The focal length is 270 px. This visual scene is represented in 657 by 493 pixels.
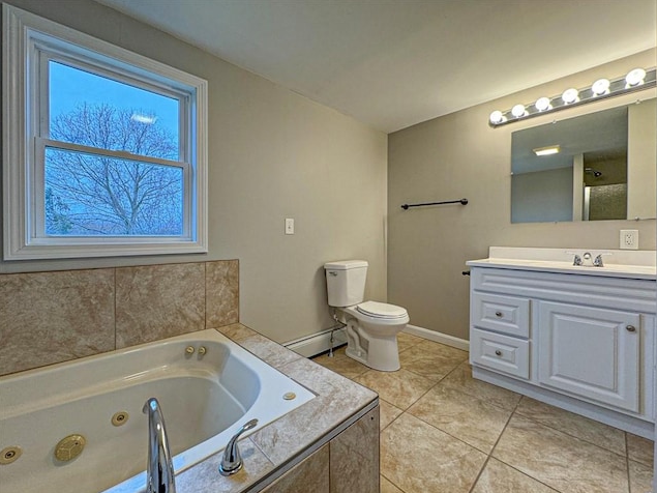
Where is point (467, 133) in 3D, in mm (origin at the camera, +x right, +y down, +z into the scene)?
(1211, -991, 2375)

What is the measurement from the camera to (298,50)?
1650 mm

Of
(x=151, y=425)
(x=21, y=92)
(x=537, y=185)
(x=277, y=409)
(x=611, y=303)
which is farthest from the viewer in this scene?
(x=537, y=185)

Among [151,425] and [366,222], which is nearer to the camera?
[151,425]

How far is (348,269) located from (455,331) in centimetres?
118

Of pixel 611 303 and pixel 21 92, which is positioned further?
pixel 611 303

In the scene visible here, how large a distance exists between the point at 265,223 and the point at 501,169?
193cm

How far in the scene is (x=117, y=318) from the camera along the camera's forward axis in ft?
4.58

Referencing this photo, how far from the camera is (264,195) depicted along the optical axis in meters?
1.97

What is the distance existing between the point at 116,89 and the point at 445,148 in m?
2.45

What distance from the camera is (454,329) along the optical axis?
248 centimetres

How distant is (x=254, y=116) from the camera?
190 centimetres

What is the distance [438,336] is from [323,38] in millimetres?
2529

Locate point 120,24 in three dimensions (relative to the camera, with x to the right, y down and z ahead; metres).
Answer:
(-1.05, -1.12, 1.38)

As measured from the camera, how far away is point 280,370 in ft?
3.94

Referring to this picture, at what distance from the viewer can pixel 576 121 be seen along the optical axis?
6.20 feet

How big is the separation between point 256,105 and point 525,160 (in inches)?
81.0

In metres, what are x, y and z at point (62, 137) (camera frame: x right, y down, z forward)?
(-1.27, -0.52, 1.30)

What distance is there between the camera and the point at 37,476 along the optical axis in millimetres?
1010

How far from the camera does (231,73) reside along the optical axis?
5.86 ft

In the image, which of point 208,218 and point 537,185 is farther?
point 537,185

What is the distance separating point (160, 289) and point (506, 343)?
2167 millimetres

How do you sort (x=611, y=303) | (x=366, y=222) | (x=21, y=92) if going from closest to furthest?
(x=21, y=92), (x=611, y=303), (x=366, y=222)
